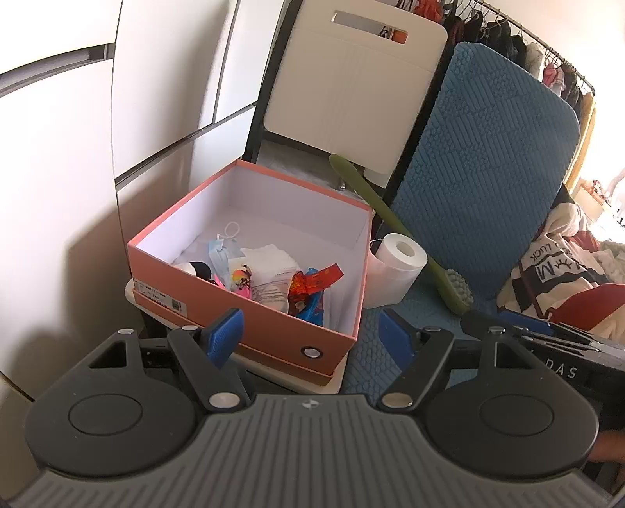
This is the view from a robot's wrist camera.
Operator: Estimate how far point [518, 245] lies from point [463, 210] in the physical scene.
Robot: 17.9 cm
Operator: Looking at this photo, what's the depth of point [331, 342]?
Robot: 32.4 cm
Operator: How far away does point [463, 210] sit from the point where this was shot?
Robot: 56.3 cm
